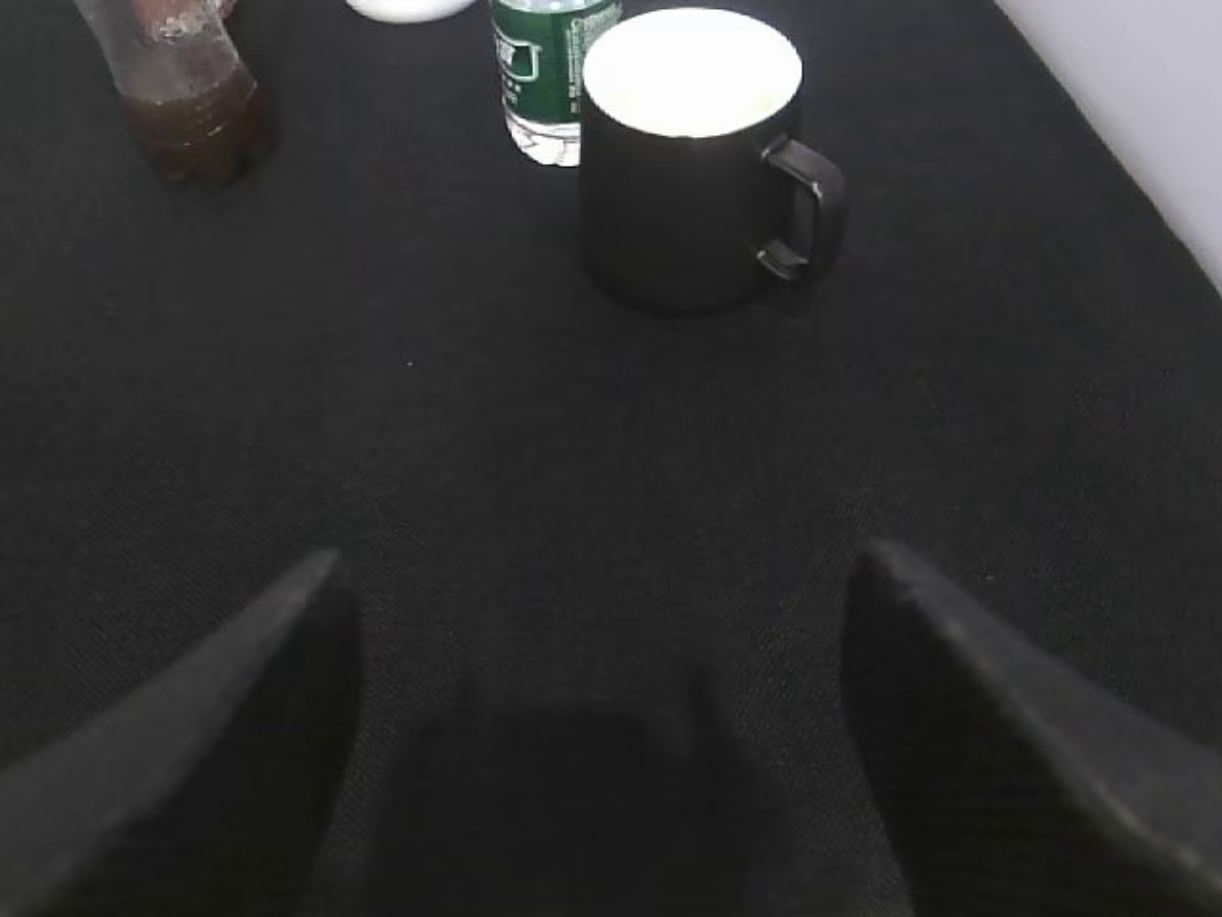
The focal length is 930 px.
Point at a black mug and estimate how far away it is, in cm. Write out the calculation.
Location: (694, 161)
Edge pixels: (582, 163), (819, 156)
Apparent size = sqrt((819 - 582)**2 + (163 - 156)**2) = 237 px
Real size ~ 7.8 cm
Depth = focal length * real size / apparent size = 930 * 7.8 / 237 = 30.6 cm
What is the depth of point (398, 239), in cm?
37.0
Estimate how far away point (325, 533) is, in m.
0.292
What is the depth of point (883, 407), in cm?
31.0
